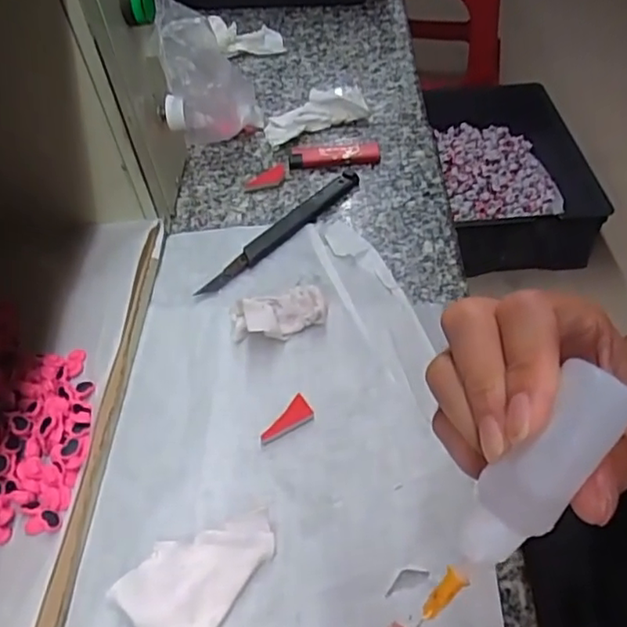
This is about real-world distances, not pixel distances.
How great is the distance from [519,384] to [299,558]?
0.176 meters

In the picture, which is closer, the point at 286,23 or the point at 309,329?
the point at 309,329

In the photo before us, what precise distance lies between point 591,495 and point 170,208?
40.0cm

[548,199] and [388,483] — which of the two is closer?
[388,483]

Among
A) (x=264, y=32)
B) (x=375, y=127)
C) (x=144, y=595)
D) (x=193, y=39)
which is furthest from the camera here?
(x=264, y=32)

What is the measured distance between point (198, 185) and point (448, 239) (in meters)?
0.215

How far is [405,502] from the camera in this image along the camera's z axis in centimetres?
31.8

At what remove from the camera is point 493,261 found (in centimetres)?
156.9

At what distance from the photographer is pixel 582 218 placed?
59.81 inches

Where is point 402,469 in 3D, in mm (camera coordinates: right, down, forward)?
(49, 85, 331)

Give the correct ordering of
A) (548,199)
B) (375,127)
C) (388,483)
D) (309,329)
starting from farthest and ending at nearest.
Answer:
(548,199) → (375,127) → (309,329) → (388,483)

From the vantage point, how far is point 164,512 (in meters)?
0.319

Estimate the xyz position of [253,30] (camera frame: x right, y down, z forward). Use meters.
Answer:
(-0.073, -0.343, 0.730)

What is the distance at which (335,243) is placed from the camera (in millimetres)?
453

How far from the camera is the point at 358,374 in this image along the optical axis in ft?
1.227

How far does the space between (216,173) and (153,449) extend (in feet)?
0.879

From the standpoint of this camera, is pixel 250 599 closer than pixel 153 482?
Yes

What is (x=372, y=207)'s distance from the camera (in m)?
0.488

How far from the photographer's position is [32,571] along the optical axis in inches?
11.61

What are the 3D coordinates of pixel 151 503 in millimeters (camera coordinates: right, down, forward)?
(-86, 101, 324)

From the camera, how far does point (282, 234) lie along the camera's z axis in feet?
1.498

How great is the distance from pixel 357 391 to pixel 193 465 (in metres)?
0.104

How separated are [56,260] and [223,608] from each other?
0.288 meters
